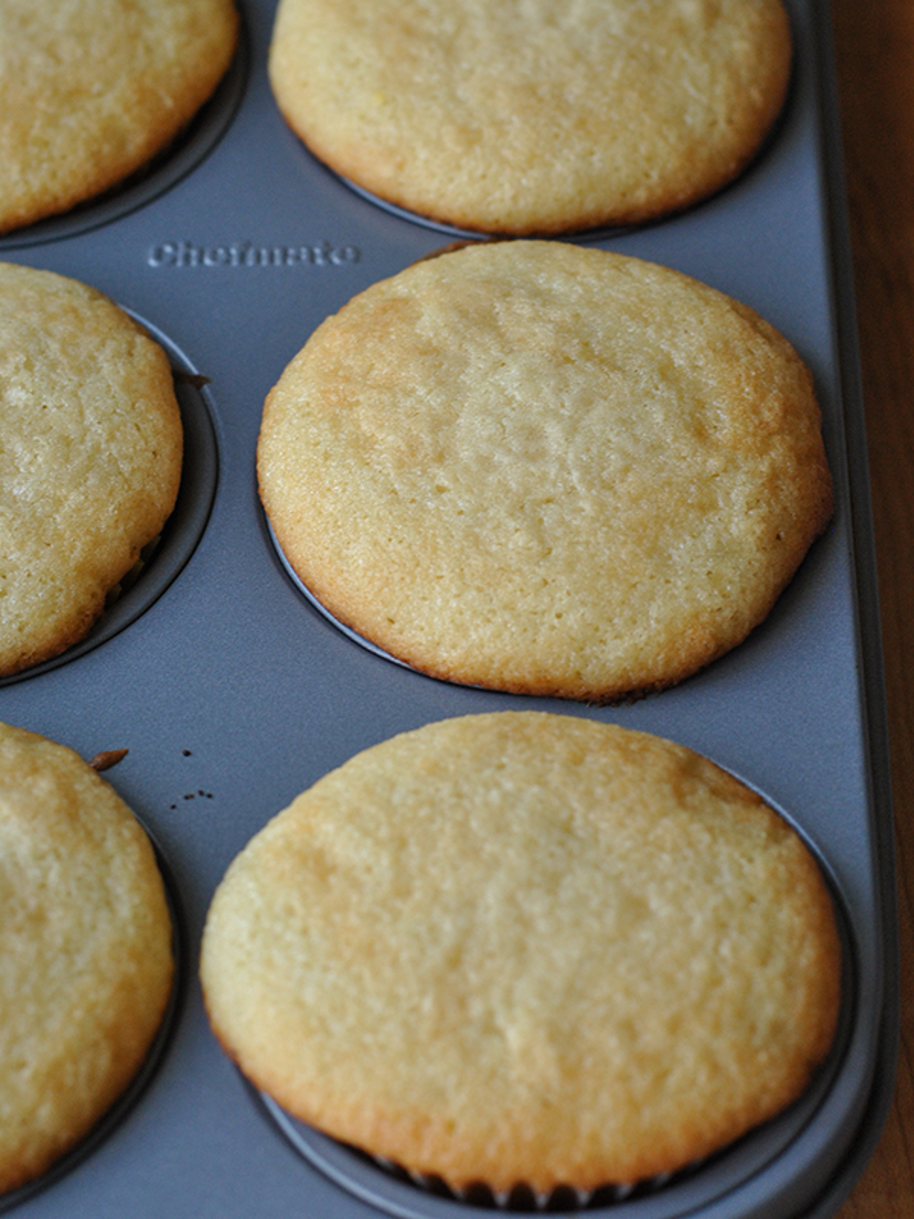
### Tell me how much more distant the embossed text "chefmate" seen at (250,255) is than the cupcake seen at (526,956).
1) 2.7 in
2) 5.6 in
1)

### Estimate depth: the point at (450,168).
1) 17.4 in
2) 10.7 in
2)

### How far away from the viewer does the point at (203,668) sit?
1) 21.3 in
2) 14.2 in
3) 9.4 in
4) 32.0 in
3)

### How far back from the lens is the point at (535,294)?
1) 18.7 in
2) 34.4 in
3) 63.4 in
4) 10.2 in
4)

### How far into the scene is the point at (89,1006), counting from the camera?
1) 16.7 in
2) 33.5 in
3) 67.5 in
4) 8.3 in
4)

